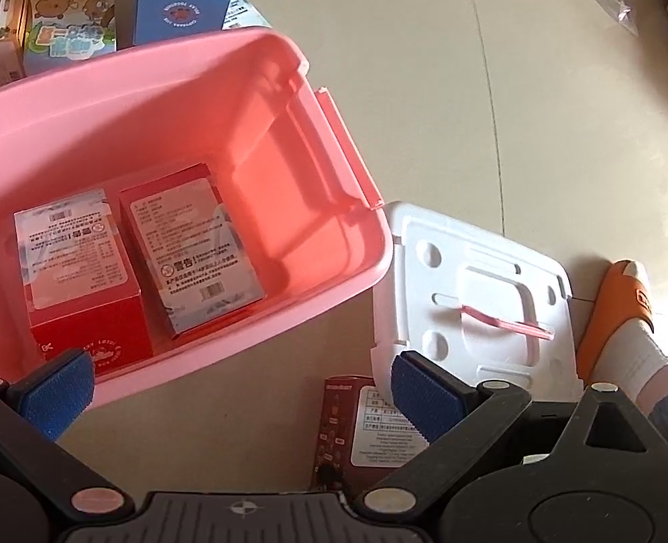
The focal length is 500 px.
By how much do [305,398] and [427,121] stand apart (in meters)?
0.327

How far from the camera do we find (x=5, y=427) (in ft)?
0.233

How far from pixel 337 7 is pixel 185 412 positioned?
18.37 inches

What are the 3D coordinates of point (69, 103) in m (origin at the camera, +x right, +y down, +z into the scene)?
(-0.161, -0.104, 0.265)

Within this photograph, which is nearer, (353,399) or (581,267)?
(353,399)

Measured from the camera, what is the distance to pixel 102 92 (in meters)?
0.274

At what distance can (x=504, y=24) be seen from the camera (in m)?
0.654

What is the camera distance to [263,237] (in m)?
0.405

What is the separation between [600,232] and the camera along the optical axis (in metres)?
0.636

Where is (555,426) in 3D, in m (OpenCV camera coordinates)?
(0.046, 0.032, 0.092)

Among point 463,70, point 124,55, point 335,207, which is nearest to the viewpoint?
point 124,55

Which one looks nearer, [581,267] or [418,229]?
[418,229]

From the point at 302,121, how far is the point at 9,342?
0.259m

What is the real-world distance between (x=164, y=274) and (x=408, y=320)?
0.611ft

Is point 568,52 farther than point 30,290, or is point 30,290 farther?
point 568,52

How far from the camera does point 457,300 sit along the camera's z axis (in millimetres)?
427

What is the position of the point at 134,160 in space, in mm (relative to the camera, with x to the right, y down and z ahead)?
(-153, -85, 357)

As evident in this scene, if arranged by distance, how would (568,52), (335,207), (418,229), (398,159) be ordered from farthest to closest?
(568,52), (398,159), (418,229), (335,207)

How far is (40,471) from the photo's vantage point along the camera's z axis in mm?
62

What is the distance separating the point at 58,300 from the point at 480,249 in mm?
371

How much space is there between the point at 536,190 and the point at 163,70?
1.571 feet

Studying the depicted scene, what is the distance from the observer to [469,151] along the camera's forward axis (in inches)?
21.93

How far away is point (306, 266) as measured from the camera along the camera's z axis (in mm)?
371
